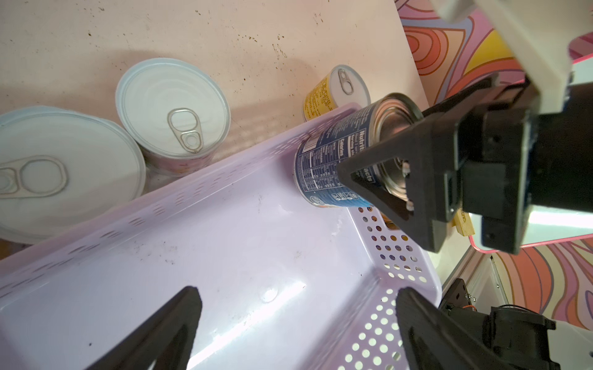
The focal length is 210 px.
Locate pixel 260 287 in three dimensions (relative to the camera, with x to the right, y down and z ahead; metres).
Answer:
(-0.040, 0.108, 0.224)

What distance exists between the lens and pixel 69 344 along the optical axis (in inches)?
5.75

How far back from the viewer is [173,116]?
0.155m

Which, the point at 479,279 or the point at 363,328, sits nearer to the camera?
the point at 363,328

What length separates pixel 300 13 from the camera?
0.337 m

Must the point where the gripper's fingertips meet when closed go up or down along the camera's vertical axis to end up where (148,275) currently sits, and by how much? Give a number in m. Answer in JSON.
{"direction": "down", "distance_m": 0.024}

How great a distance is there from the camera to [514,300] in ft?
1.839

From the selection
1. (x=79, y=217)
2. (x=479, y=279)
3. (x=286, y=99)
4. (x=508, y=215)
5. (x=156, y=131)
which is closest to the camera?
(x=508, y=215)

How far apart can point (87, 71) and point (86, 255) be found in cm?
14.5

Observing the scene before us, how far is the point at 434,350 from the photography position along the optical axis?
72 millimetres

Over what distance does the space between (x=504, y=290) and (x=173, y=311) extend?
0.825 metres

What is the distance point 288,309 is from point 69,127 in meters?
0.238

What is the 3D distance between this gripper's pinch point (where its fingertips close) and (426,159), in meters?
0.087

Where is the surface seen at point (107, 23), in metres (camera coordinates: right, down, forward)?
(-0.178, -0.138, 0.193)

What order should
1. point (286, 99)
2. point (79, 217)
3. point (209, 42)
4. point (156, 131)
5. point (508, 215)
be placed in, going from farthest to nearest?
point (286, 99)
point (209, 42)
point (156, 131)
point (79, 217)
point (508, 215)

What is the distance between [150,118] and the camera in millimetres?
147

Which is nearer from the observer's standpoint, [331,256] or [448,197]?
[448,197]

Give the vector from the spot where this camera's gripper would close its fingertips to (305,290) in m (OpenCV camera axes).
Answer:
(0.010, 0.074, 0.156)

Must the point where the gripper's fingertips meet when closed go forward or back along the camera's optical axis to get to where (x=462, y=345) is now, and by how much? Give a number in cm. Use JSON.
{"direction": "back", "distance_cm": 3.2}

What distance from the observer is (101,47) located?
0.187 meters

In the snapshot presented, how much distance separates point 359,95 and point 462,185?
211 millimetres

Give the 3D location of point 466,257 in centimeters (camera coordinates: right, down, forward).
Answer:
(39.9, 16.7, 48.7)

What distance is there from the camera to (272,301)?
228 mm

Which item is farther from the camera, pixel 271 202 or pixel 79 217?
pixel 271 202

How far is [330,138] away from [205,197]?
0.135 m

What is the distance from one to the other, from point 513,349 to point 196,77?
499mm

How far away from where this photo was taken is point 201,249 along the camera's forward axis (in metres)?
0.200
